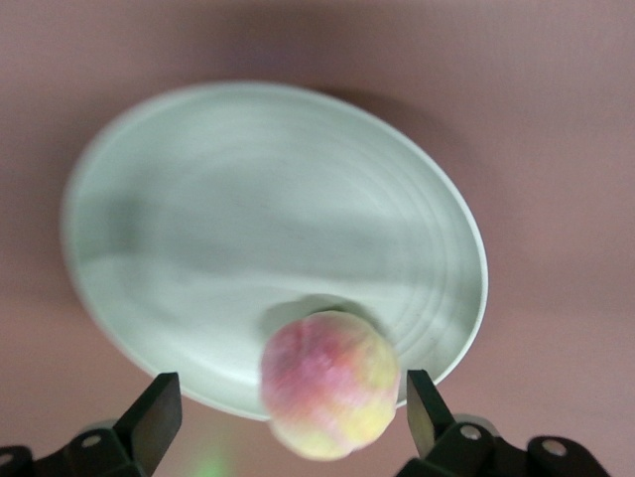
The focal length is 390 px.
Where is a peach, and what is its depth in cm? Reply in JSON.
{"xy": [329, 387], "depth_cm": 17.9}
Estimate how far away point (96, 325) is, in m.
0.28
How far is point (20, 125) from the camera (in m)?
0.20
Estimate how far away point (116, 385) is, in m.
0.32
